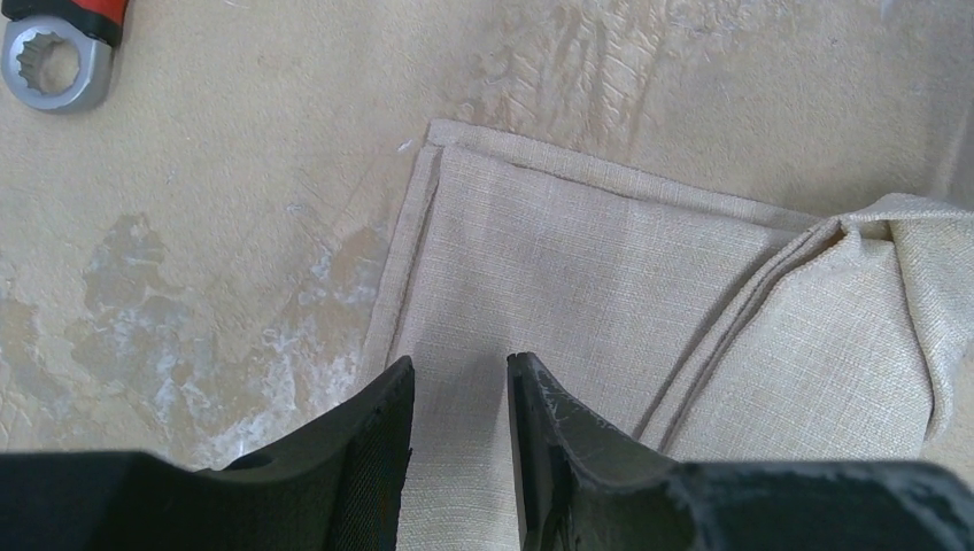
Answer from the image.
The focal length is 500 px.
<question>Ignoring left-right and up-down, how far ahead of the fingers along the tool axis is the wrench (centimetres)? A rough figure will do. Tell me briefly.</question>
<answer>Approx. 9 centimetres.</answer>
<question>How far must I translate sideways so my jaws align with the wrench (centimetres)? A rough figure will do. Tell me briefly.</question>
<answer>Around 12 centimetres to the left.</answer>
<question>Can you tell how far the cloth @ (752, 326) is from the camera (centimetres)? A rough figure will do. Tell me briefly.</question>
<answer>Somewhere near 16 centimetres.</answer>
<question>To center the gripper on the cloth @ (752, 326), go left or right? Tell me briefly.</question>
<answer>Right for the cloth @ (752, 326).</answer>
